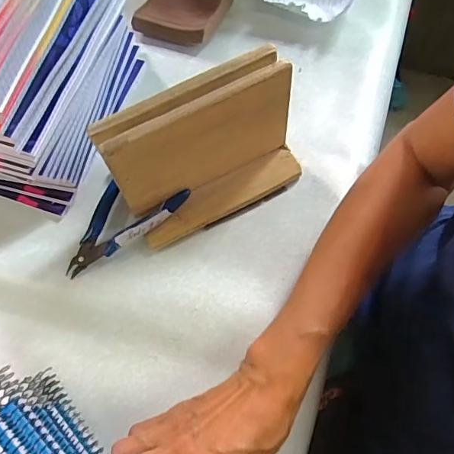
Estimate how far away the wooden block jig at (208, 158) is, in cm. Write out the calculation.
Opposite edges: (103, 162), (292, 68)
Physical size ≈ 17.7 cm
Size in pixels = √((292 − 103)² + (162 − 68)²) = 211 px
Focal length ≈ 450 px
Distance = focal length × physical size ÷ size in pixels = 450 × 17.7 ÷ 211 = 37.7 cm
